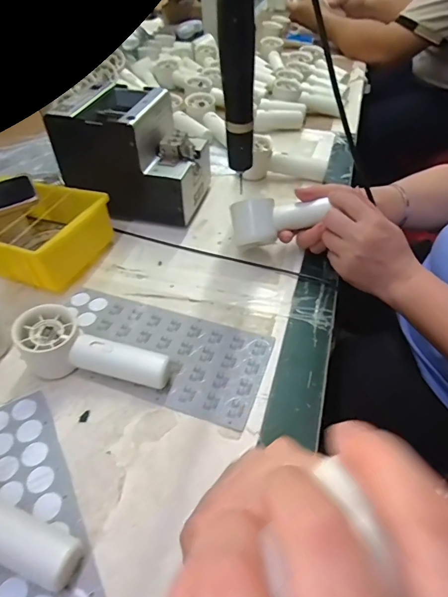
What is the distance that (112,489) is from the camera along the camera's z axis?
12.91 inches

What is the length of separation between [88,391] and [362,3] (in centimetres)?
132.7

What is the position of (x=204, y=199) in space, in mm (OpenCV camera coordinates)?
(-30, -154, 626)

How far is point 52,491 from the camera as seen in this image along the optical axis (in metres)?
0.328

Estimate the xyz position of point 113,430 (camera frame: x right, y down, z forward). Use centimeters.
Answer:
(-10.0, 12.0, 36.3)

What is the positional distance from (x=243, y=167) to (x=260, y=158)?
123 millimetres

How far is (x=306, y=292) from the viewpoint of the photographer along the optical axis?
0.479 meters

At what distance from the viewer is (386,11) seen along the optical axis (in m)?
1.146

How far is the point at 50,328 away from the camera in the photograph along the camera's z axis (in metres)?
0.390

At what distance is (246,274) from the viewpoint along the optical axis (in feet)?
1.643

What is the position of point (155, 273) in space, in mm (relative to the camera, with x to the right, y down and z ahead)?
(-88, -31, 510)

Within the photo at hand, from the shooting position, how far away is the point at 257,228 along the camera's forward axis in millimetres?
501

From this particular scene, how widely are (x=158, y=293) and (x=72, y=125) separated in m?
0.239

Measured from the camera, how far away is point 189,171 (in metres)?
0.548

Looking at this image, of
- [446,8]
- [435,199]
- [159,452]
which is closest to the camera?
[159,452]

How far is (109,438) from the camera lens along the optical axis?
0.358 meters

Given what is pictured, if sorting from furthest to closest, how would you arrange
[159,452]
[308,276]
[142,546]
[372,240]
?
[308,276] > [372,240] > [159,452] > [142,546]

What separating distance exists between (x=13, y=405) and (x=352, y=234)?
15.23 inches

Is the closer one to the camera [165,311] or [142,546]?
[142,546]

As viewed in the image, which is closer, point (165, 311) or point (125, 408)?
point (125, 408)

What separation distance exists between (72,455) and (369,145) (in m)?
1.380

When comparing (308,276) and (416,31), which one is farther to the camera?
(416,31)

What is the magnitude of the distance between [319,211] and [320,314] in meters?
0.130
